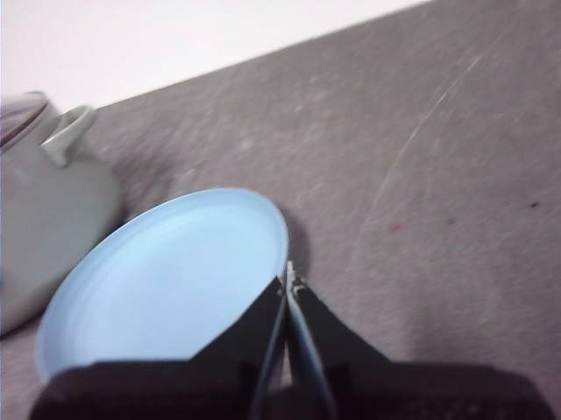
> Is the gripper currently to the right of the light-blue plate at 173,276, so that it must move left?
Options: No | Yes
Yes
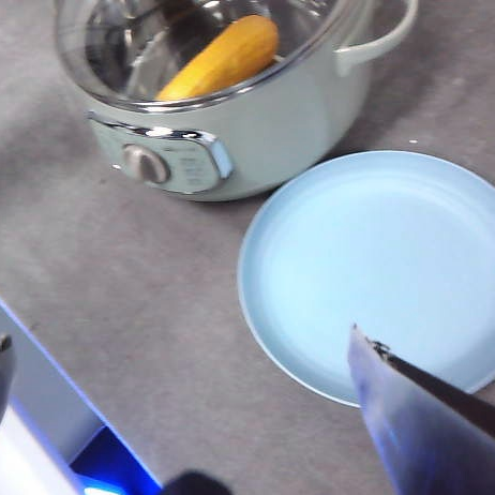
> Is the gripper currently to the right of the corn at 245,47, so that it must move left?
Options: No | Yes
No
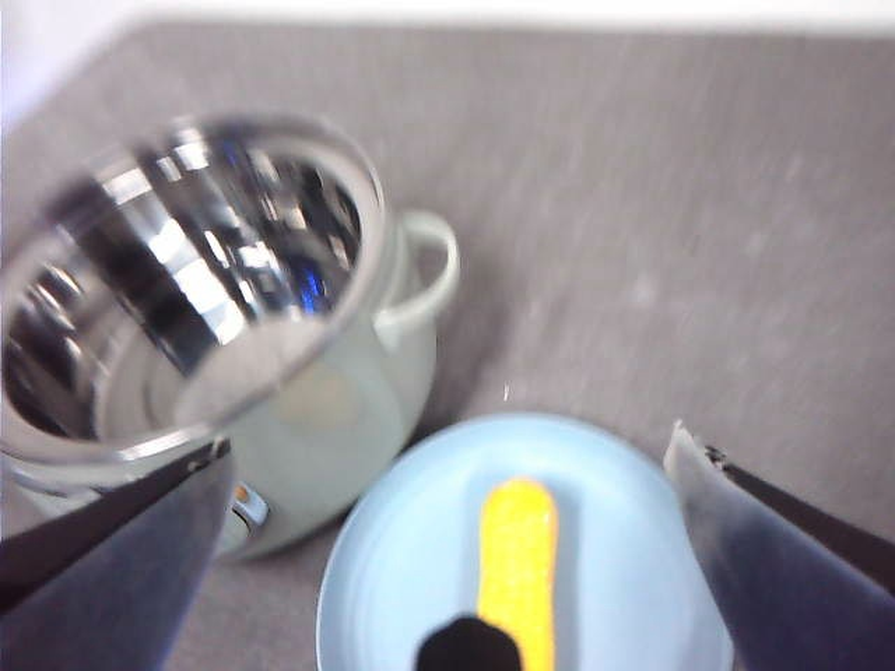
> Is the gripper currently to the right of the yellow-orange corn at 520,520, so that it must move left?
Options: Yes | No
No
